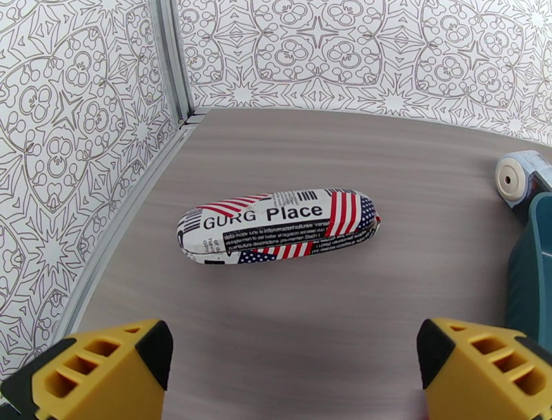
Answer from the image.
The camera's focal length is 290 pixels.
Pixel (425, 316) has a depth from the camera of 18.2 cm.
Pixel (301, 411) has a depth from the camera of 14.2 cm.
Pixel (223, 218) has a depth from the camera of 20.6 cm.
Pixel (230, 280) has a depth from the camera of 21.3 cm.
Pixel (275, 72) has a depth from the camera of 39.7 cm.
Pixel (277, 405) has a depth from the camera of 14.6 cm.
